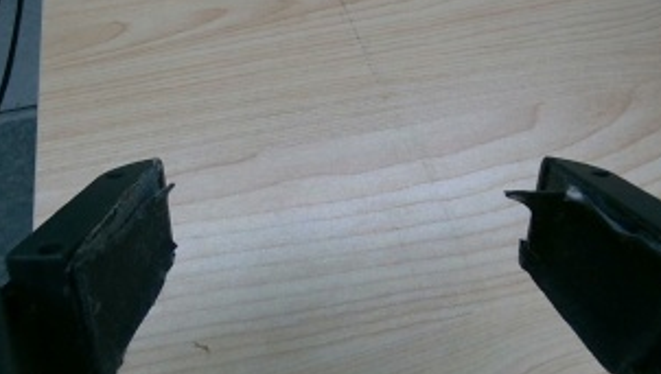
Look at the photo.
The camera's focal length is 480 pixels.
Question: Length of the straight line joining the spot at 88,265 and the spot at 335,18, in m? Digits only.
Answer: 0.207

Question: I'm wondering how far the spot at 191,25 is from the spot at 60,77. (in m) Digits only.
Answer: 0.067

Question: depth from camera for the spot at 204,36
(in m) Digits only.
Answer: 0.236

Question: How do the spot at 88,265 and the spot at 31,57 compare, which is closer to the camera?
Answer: spot at 88,265

